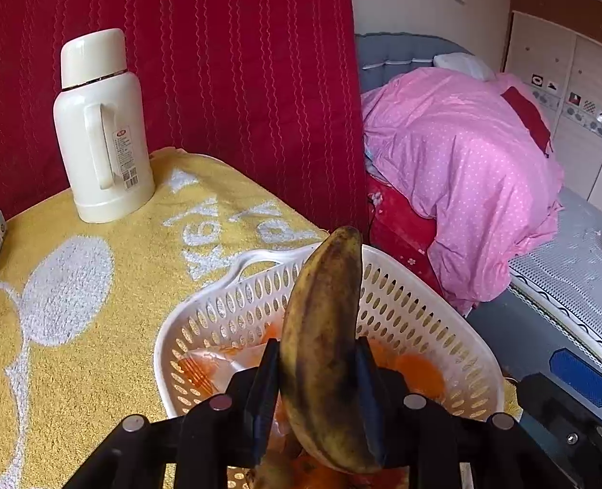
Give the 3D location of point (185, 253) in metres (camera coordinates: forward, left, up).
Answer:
(0.288, 0.119, -0.008)

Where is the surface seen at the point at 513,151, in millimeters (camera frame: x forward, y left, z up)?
(785, -718, 339)

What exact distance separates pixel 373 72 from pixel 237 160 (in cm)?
87.8

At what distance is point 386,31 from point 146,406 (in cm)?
173.7

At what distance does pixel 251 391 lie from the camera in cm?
8.3

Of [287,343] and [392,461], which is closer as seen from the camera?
[392,461]

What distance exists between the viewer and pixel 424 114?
1.053m

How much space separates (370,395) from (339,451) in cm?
3.5

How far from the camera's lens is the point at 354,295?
0.376 feet

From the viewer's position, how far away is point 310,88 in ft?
2.909

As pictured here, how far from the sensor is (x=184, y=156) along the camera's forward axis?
0.461 m

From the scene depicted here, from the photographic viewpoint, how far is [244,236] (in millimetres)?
312

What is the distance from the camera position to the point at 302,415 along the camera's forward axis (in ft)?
0.302

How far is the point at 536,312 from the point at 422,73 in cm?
119.5

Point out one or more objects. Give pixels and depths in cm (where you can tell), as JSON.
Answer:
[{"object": "thermos", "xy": [101, 127], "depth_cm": 23.8}, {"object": "white basket", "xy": [416, 310], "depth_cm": 18.3}, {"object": "bed", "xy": [584, 281]}, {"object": "counter", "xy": [55, 338]}, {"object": "spotty brown banana", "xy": [327, 353], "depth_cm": 9.9}]

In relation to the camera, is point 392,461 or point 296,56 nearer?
point 392,461

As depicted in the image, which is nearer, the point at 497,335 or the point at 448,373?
the point at 448,373

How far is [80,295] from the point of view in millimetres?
231
